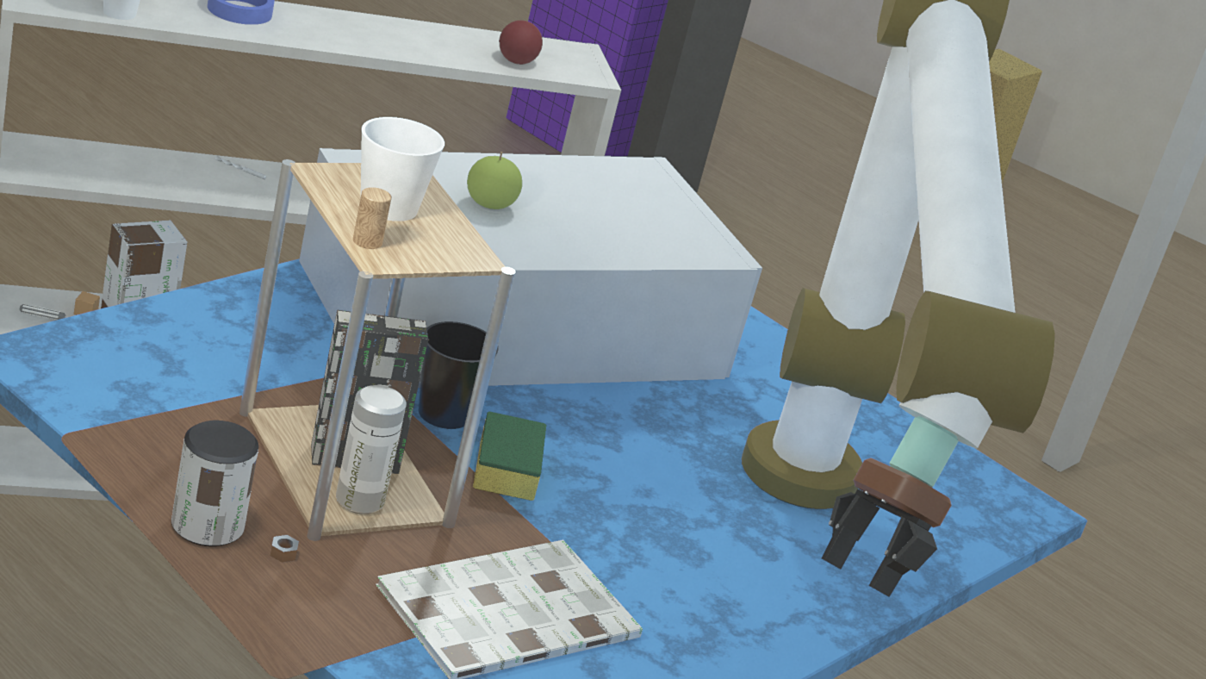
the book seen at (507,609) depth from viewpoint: 7.0 feet
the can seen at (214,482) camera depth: 6.8 feet
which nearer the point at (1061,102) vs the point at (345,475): the point at (345,475)
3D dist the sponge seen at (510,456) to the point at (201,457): 1.3 feet
